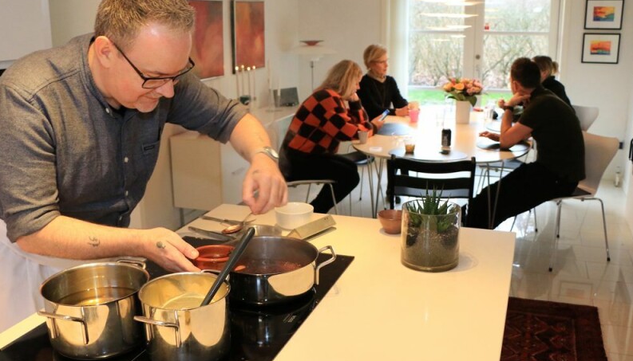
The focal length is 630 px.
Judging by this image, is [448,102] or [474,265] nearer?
[474,265]

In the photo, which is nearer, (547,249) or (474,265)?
(474,265)

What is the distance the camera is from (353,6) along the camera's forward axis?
7.12m

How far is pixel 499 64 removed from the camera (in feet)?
22.9

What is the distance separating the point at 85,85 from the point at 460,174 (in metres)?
4.91

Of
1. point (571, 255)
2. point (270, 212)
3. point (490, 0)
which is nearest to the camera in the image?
point (270, 212)

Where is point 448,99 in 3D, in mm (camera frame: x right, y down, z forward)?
(1165, -720, 5585)

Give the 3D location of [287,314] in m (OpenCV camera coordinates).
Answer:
(-0.07, 0.32, 1.49)

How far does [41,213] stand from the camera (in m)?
1.44

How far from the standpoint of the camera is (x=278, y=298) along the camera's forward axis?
1.48m

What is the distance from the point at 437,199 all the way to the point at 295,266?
46cm

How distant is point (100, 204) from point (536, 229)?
3.94m

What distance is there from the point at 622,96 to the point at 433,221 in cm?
547

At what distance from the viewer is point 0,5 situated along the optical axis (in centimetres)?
265

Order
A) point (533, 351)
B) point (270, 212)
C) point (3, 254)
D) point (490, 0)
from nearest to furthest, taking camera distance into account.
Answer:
point (3, 254)
point (270, 212)
point (533, 351)
point (490, 0)

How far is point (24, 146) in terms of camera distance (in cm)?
147

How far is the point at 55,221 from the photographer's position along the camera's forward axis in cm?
145

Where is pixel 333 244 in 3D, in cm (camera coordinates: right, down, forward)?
(5, 20, 200)

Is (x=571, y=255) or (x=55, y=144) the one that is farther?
(x=571, y=255)

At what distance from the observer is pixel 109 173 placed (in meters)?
1.73

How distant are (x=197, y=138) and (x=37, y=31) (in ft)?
6.64

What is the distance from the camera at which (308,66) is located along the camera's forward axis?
739 cm

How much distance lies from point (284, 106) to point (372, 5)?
1.58 metres
